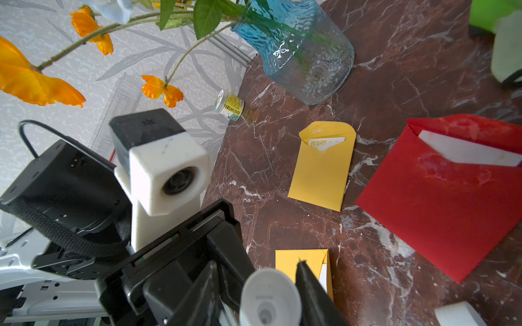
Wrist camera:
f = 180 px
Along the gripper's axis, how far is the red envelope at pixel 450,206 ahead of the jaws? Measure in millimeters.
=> ~76 mm
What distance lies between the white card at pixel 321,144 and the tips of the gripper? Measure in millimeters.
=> ~267 mm
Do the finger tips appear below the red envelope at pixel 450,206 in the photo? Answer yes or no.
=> Yes
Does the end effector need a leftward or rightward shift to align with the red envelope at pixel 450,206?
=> Right
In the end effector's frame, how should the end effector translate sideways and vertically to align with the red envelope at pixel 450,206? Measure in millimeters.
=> 182 mm right, 22 mm down
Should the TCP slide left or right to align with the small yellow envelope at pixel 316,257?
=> Right
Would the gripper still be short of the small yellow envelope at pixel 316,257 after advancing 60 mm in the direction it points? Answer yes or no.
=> Yes
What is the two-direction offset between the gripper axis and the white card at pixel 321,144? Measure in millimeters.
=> 114 mm right, 26 mm down
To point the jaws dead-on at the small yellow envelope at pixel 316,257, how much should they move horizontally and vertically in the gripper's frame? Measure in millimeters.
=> 88 mm right, 145 mm down
